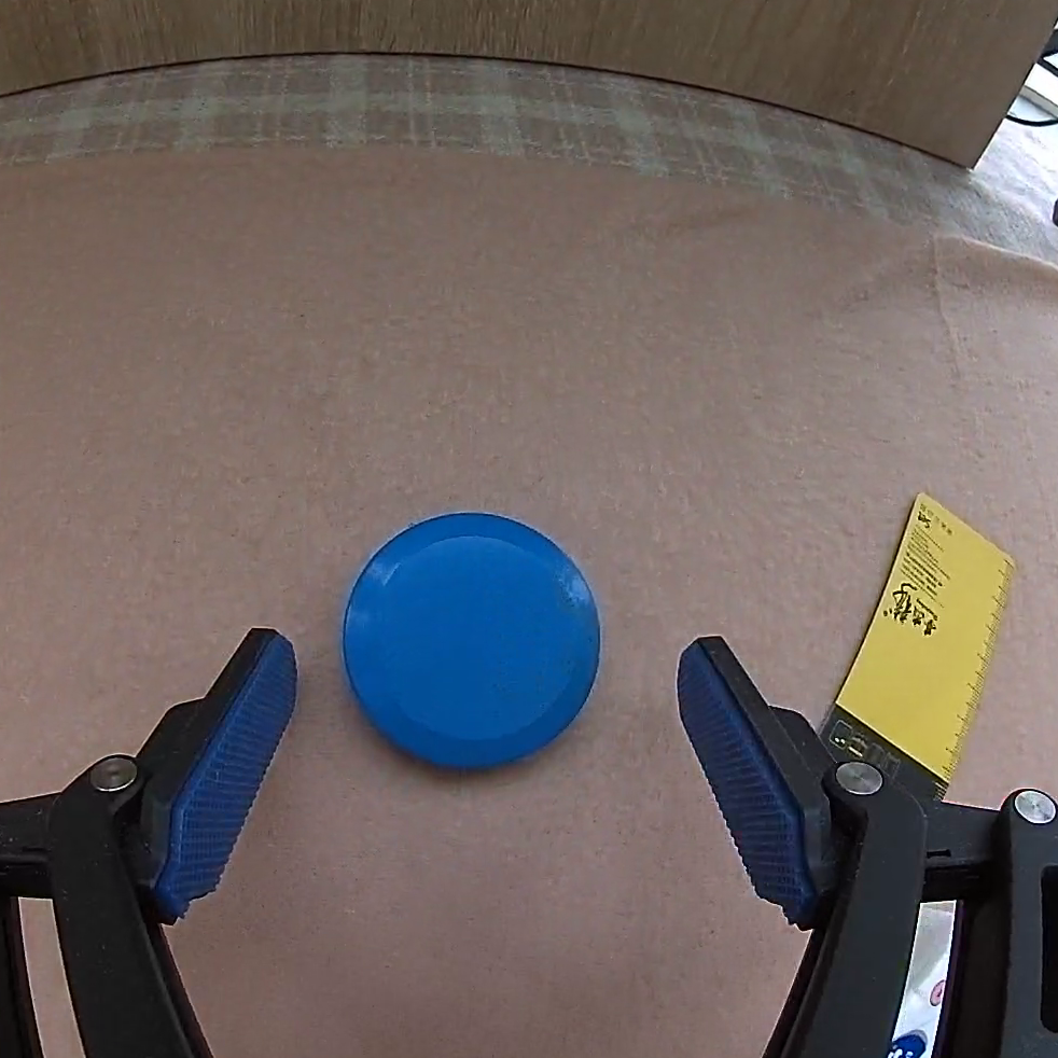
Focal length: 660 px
- How wide is the blue round lid at column 469, row 634 from the gripper's point of view?
- Roughly 49 mm
- What's the length of the vector from the yellow ruler card at column 917, row 672 to the blue round lid at column 469, row 634?
- Roughly 120 mm
- I want to know how far the blue round lid at column 469, row 634 is from the camera.
- Roughly 122 mm
- Report the depth value at the yellow ruler card at column 917, row 672.
- Roughly 141 mm
